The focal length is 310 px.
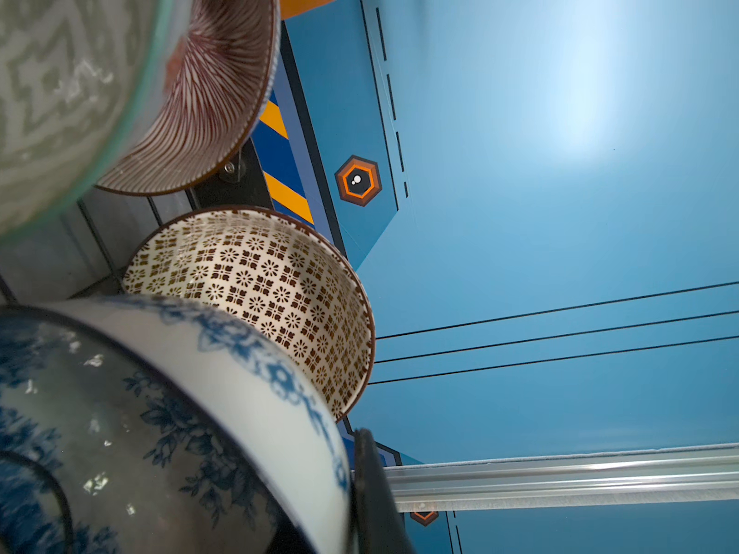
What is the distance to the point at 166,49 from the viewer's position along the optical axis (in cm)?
5.0

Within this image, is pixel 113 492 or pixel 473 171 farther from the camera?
pixel 473 171

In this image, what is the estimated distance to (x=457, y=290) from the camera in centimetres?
36.9

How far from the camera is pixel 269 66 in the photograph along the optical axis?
0.098 m

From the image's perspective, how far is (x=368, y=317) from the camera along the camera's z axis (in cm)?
13.5

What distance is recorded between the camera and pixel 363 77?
269 mm

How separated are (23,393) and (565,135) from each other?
1.242 feet

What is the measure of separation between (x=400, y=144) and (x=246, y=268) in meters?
0.201

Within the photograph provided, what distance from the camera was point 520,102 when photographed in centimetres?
28.0

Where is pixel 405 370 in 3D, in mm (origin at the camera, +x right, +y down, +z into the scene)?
(47, 118, 429)

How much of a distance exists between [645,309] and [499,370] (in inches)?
6.70

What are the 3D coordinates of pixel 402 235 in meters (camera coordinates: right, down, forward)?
(0.034, -0.043, 0.338)

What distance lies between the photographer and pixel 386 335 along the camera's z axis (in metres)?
0.402

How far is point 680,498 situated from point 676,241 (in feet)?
1.150

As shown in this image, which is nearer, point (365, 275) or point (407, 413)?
point (365, 275)

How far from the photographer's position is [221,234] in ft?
0.465

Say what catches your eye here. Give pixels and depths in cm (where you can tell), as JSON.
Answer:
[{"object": "dotted bowl", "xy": [258, 297], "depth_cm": 16.5}, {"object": "pink striped bowl", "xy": [211, 96]}, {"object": "blue-white floral bowl", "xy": [130, 432]}]

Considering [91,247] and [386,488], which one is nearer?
[386,488]
